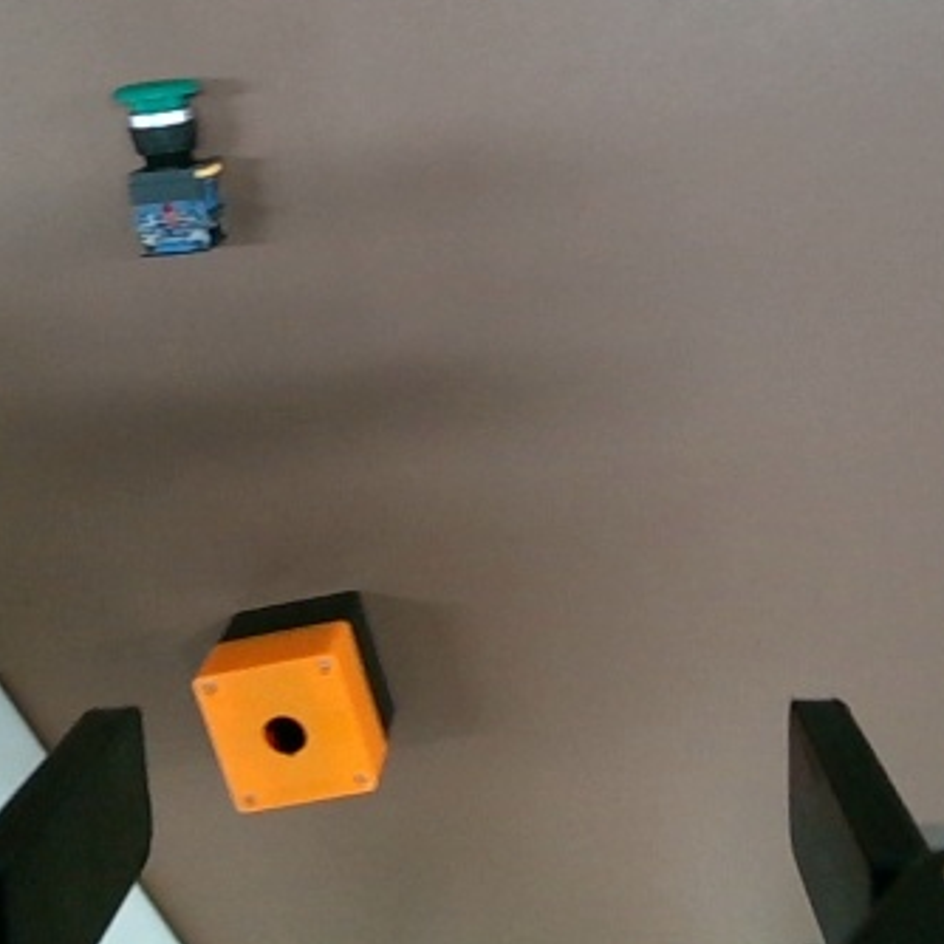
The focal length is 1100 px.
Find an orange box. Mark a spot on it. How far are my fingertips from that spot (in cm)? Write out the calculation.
Where the fingertips would meet: at (468, 722), depth ≈ 16.4 cm
Orange box: at (292, 693), depth ≈ 52.5 cm
Ahead = object depth − fingertip depth = 52.5 − 16.4 = 36.1 cm
Right of the fingertips ≈ -10.9 cm
Down from the fingertips ≈ 11.8 cm
Total distance = √(ahead² + right² + down²) = √(36.1² + (-10.9)² + 11.8²) = 39.5 cm
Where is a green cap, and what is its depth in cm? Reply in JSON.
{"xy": [168, 94], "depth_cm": 49.1}
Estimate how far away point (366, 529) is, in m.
0.571
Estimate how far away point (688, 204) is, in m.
0.520
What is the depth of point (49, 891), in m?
0.120
